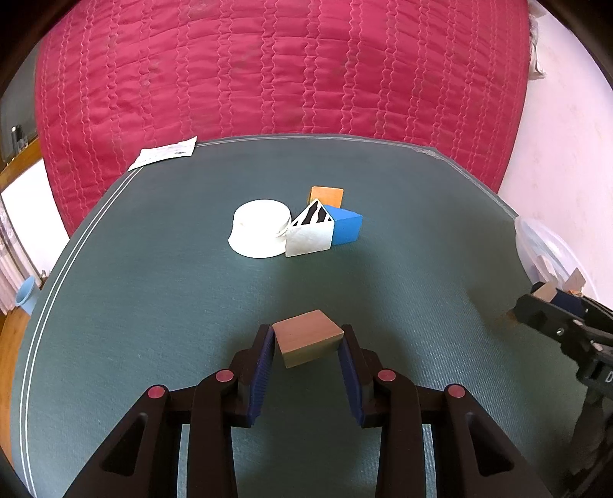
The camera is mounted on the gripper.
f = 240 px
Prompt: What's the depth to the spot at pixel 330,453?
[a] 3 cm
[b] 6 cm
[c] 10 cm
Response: c

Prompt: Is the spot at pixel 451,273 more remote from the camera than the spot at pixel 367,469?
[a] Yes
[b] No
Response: a

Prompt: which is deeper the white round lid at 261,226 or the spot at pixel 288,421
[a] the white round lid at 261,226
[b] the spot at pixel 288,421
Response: a

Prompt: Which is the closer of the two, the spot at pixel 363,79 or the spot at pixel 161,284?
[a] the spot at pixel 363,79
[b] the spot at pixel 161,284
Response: b

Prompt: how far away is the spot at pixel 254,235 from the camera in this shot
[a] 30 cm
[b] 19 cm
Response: b

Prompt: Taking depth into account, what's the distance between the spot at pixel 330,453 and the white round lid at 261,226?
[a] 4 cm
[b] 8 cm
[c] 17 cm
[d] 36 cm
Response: c

